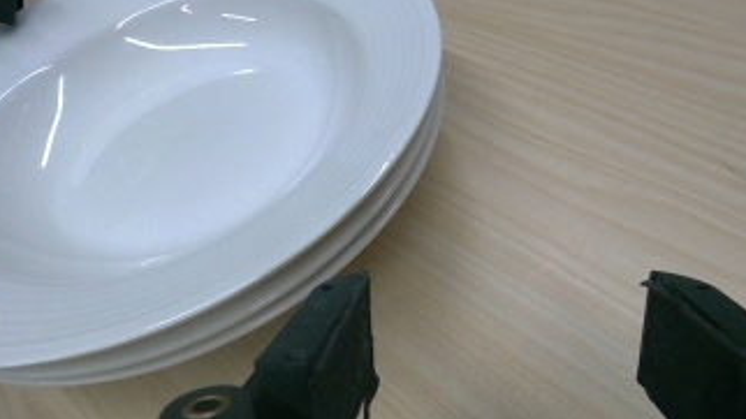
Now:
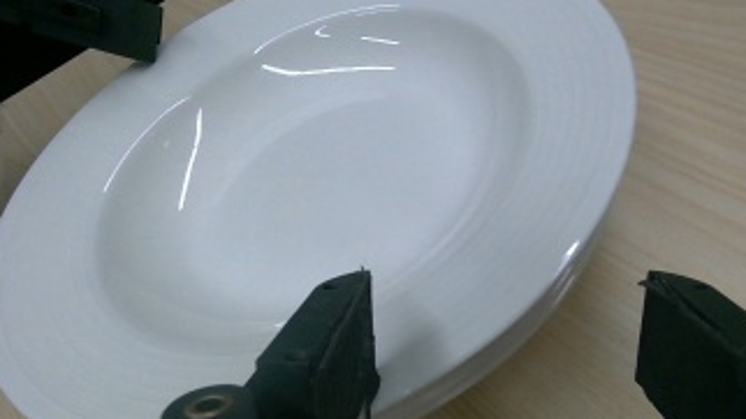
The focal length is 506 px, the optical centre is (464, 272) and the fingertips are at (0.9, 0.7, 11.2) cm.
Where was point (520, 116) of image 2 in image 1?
[362, 82]
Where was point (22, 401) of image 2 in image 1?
out of view
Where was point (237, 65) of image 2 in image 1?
[100, 37]
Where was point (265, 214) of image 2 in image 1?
[136, 177]
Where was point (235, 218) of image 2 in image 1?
[106, 182]
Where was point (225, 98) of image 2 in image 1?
[90, 67]
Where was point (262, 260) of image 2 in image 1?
[132, 218]
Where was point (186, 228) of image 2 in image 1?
[49, 186]
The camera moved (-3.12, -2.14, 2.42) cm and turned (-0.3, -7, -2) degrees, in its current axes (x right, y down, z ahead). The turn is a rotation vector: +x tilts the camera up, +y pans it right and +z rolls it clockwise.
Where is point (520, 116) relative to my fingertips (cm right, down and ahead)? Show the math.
Same point in image 1: (362, 82)
Lens distortion: small
Without the rotation = (362, 82) rotated by (0.3, 7, 2) degrees = (432, 80)
Parallax in x = 432 - 520 = -88 px
Pixels from centre = 432 - 464 = -32 px
Depth = (focal length * move right - pixels from centre * move ahead) / parallax = (506 * (-3.12) - (-32) * 2.42) / (-88) = (-1578.72 - (-77.44)) / (-88) = -1501.28 / (-88) = 17.1 cm
Right of the camera = (x - centre x) * depth / focal length = (520 - 464) * 17.1 / 506 = 1.9 cm
Down from the camera = (y - centre y) * depth / focal length = (116 - 272) * 17.1 / 506 = -5.3 cm
Offset = (right, down, depth) - fingertips = (1.9, -5.3, 17.1) - (0.9, 0.7, 11.2) = (1.0, -6.0, 5.9) cm
Between the fingers? no
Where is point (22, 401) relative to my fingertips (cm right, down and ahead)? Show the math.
Same point in image 1: out of view, so can't triangulate
Depth by eye ~ 13.7 cm
Right of the camera = (x - centre x) * depth / focal length = (22 - 464) * 13.7 / 506 = -12.0 cm
Down from the camera = (y - centre y) * depth / focal length = (401 - 272) * 13.7 / 506 = 3.5 cm
Offset = (right, down, depth) - fingertips = (-12.0, 3.5, 13.7) - (0.9, 0.7, 11.2) = (-12.9, 2.8, 2.5) cm
Between the fingers? no
